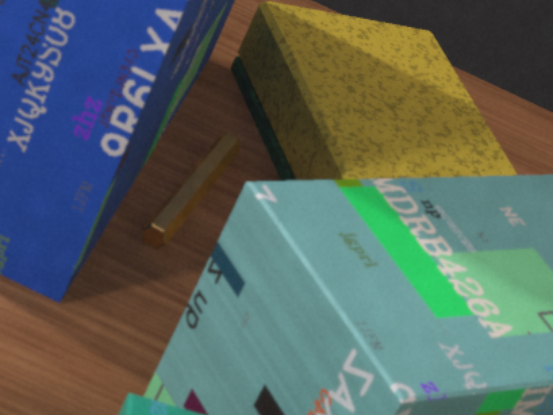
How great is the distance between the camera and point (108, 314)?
473 millimetres

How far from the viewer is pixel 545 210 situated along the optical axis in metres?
0.438

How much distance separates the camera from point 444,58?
602 mm

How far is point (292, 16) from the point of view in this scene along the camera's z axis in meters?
0.583

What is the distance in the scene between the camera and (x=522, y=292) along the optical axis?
1.326 feet

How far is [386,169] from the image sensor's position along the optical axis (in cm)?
52.9

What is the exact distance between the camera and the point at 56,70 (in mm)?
432

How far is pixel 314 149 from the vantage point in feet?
1.765
